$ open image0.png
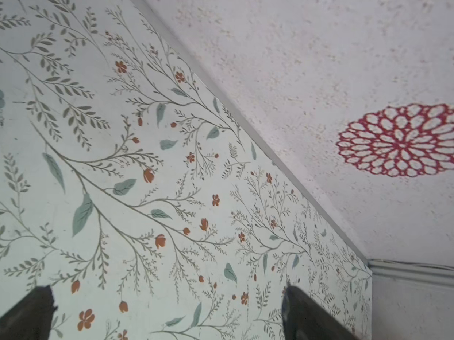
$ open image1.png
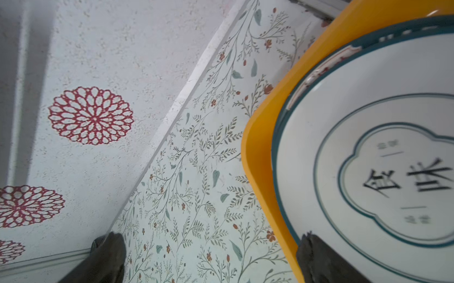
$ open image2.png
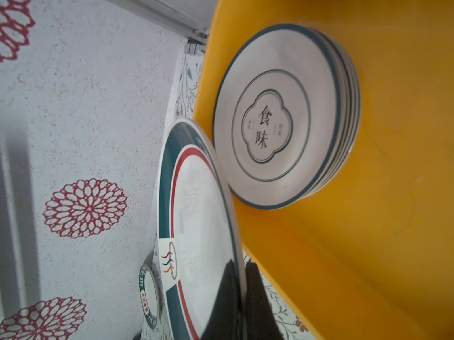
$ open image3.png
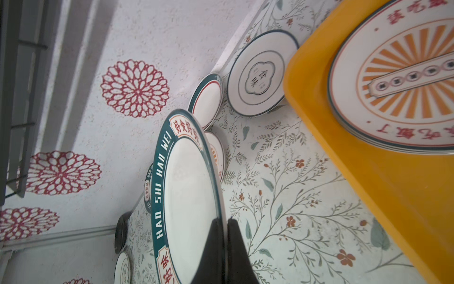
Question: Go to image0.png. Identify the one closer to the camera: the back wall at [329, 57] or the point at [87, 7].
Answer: The point at [87, 7]

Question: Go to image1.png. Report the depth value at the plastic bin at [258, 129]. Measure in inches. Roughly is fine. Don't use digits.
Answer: Nine inches

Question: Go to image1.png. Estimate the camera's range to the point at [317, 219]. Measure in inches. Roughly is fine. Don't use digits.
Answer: Seven inches

